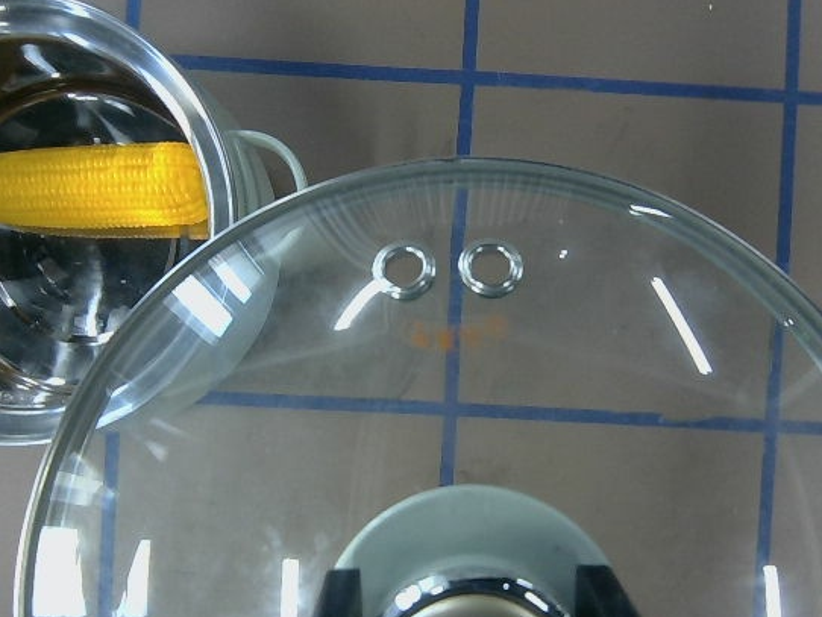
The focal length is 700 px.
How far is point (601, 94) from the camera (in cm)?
50.4
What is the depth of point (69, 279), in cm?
45.9
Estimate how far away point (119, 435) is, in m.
0.220
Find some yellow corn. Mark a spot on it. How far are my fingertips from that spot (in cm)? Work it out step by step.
Where the fingertips would meet: at (467, 605), depth ≈ 16.0 cm
Yellow corn: at (140, 188), depth ≈ 40.3 cm
Ahead = object depth - fingertip depth = 40.3 - 16.0 = 24.3 cm
Right of the fingertips ≈ -17.2 cm
Down from the fingertips ≈ -14.9 cm
Straight-line distance = sqrt(ahead^2 + right^2 + down^2) = sqrt(24.3^2 + (-17.2)^2 + (-14.9)^2) = 33.3 cm
